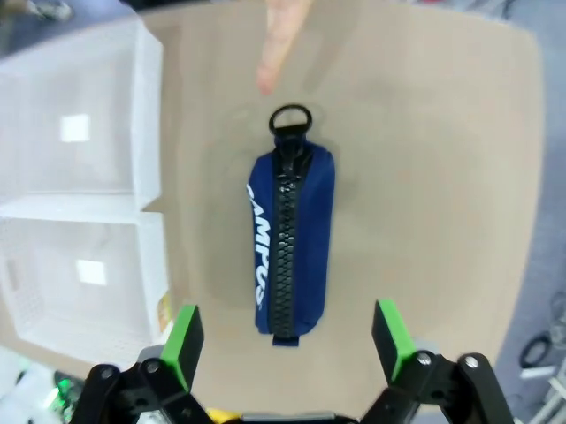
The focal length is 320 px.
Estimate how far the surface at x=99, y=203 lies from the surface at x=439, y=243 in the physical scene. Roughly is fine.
42 centimetres.
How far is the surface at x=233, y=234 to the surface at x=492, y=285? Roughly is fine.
35 centimetres.
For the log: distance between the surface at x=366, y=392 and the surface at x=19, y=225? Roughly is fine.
60 centimetres.
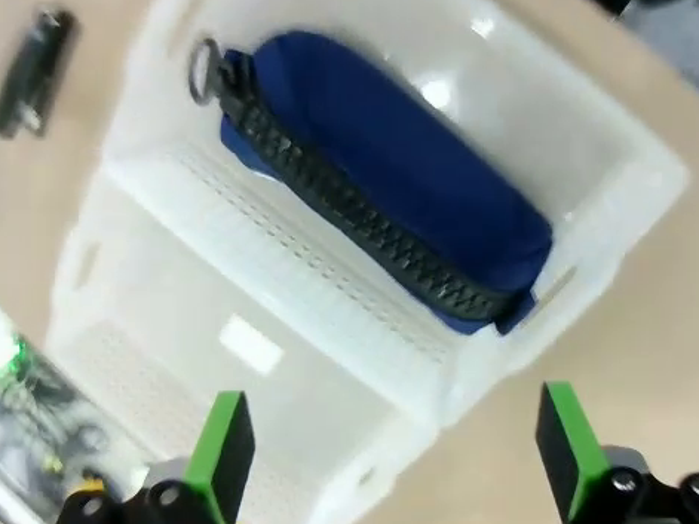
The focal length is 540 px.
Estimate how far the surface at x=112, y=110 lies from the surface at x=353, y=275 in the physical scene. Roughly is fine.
24 centimetres.
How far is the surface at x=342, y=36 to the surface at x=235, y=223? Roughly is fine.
14 centimetres.
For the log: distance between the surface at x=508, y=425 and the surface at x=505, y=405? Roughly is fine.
2 centimetres.
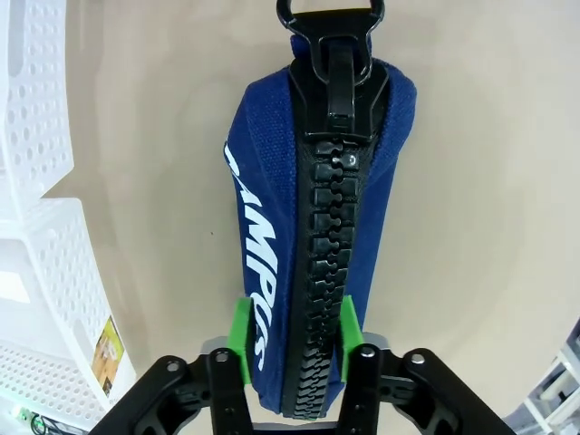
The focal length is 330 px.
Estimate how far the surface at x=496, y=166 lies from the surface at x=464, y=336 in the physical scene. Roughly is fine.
16 centimetres.
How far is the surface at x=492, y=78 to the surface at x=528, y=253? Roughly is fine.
15 centimetres.
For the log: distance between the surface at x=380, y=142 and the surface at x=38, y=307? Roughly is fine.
33 centimetres.
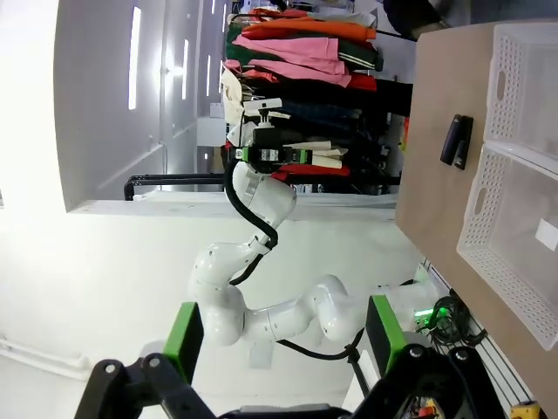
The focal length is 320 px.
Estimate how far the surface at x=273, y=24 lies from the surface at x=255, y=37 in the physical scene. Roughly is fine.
13 centimetres.
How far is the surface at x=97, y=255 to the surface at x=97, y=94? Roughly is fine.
128 centimetres.
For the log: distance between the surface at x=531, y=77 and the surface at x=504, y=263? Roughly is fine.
34 centimetres.
